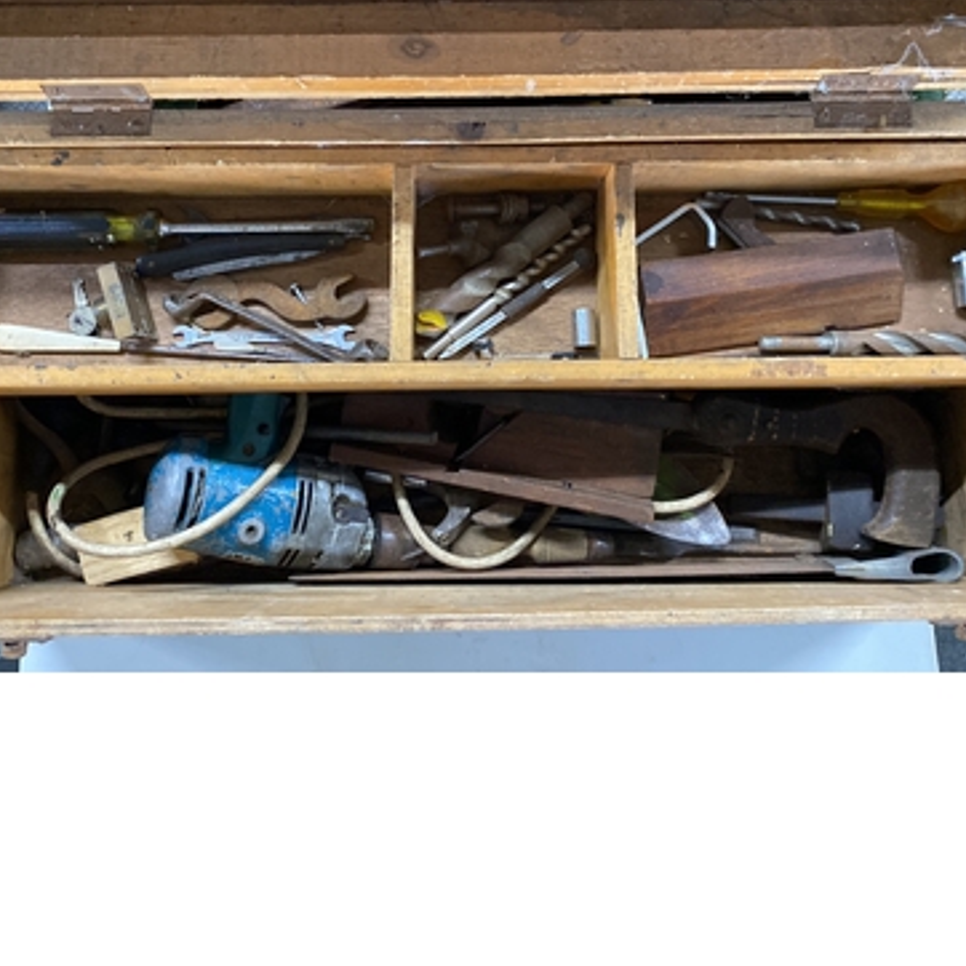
Query: Depth reading at the screwdriver @ x=132, y=228 (mm)? No need to be exact. Format: JSON
Result: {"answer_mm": 940}
Query: If I drew a straight line from the point at x=281, y=508 to the blue power tool @ x=278, y=513, how long would it be (mm)? No need to be exact. Format: JSON
Result: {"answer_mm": 4}
Query: Straight-line distance, the drill bit @ x=879, y=345 to the screwdriver @ x=132, y=228 (mm)? No need to be exact. Format: JSON
Result: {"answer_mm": 490}
Query: the camera and the point at x=916, y=567 less than 1700mm apart? Format: JSON
Result: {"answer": true}
Query: What distance separates the blue power tool @ x=278, y=513 from the camera (mm)? No need to be exact. Format: JSON
Result: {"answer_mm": 920}
Query: Judging from the image, how far is the point at x=422, y=73 from the metal tool @ x=695, y=567 (mm)? No need to be exact. Format: JSON
Result: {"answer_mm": 373}
Query: Is the drill bit @ x=879, y=345 at less than 490mm from the camera? Format: JSON
Result: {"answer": false}
